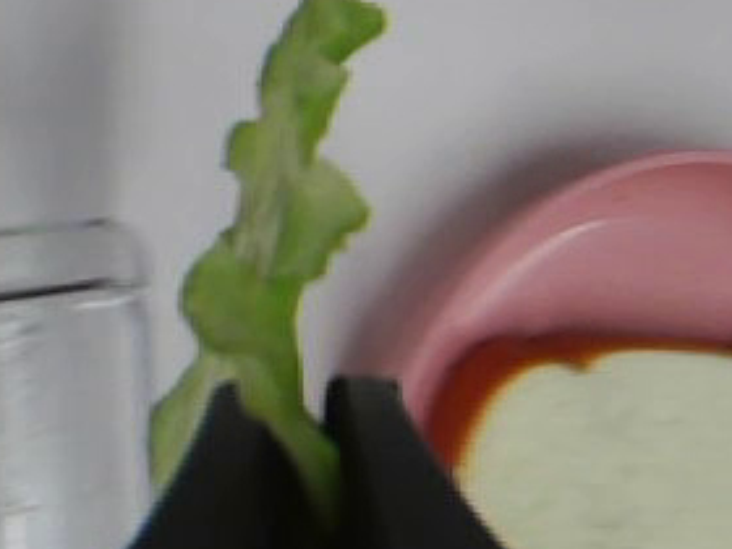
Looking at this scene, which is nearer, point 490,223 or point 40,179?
point 40,179

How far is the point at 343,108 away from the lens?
0.318 meters

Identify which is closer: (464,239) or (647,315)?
(464,239)

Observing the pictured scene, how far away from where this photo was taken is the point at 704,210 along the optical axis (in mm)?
357

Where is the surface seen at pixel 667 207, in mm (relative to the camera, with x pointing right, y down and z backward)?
(81, -18, -353)

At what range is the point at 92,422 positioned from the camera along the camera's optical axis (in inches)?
11.47

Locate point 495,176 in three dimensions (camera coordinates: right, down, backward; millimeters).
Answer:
(34, -26, -342)

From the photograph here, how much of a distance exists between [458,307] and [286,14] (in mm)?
84

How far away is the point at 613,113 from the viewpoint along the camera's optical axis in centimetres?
36.0

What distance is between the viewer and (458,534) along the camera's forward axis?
0.301 feet

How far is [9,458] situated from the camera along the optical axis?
28.2cm

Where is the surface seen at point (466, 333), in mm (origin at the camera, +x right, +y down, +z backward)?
(25, 14, -330)

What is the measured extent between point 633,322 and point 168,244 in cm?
13.3

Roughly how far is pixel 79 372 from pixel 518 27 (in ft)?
0.483

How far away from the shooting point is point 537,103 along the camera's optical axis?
0.347m

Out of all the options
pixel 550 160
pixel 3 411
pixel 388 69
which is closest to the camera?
pixel 3 411

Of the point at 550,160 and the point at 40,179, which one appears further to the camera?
the point at 550,160

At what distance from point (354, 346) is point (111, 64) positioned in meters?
0.092

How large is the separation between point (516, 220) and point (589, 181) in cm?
2.1

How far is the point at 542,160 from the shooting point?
13.72 inches

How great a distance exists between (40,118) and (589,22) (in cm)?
15.6

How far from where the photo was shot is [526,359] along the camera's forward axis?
32.5 centimetres

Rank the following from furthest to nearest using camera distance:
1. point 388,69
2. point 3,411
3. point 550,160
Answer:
point 550,160 → point 388,69 → point 3,411
